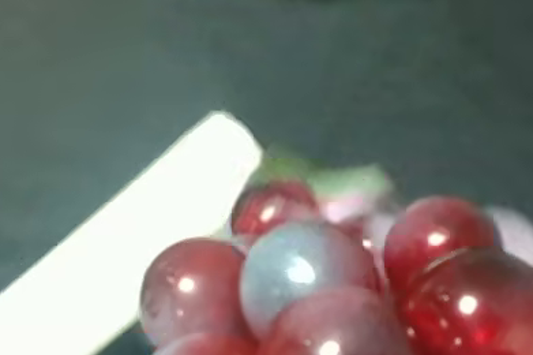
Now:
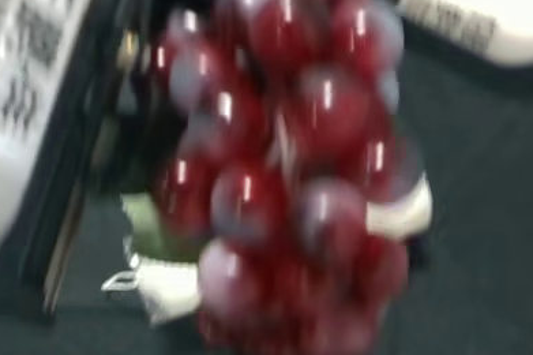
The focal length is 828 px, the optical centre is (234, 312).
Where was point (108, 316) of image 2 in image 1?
out of view
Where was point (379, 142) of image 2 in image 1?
moved
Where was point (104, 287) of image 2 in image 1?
out of view
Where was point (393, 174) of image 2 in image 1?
moved
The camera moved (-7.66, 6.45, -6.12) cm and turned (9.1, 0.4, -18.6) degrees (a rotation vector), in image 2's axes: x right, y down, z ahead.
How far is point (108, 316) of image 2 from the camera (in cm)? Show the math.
Match in image 1: out of view, so can't triangulate
Depth by eye ≈ 46.0 cm
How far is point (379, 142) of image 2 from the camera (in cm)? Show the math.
Match in image 1: it moved, so can't triangulate
Depth by eye ≈ 18.7 cm
